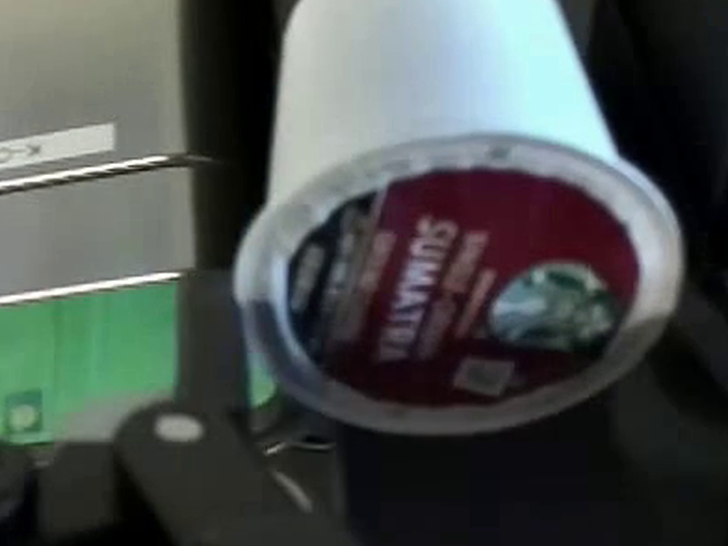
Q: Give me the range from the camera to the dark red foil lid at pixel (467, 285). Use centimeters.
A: 15.7 cm or so.
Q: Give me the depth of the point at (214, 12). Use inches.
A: It's about 19.1 in away.
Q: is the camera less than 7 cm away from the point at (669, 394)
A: no
